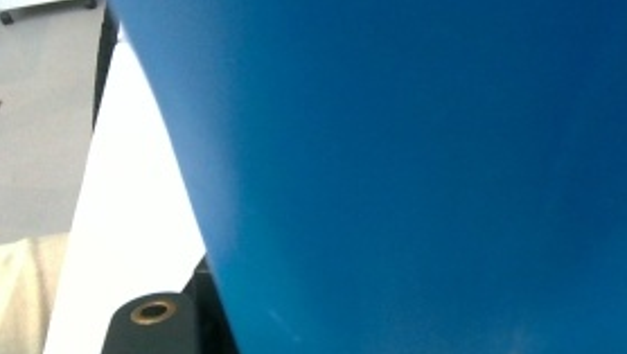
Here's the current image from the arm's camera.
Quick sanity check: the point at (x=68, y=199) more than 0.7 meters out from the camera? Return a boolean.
True

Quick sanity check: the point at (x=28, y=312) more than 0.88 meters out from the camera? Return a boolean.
False

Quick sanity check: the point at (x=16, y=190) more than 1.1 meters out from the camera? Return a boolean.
True

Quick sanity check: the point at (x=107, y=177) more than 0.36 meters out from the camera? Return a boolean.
False

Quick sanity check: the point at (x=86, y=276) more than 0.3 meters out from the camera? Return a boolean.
False

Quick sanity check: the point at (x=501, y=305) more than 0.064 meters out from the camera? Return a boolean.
False

